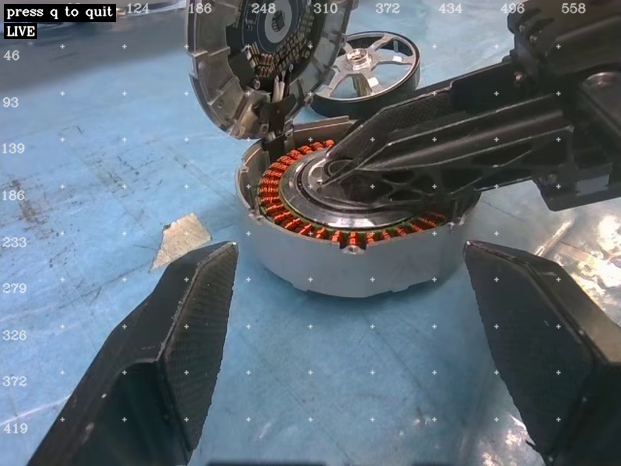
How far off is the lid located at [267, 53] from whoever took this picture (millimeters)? 148 mm
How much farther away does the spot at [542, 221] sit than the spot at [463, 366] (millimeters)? 51 mm
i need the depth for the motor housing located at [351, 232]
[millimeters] 126 mm
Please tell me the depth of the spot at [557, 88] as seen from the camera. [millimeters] 101 mm
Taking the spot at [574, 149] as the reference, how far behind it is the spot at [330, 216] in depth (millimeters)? 28 mm
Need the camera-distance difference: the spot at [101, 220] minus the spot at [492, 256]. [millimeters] 95 mm
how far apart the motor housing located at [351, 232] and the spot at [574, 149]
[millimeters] 67 mm
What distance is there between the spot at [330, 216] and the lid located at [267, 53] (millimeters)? 69 mm
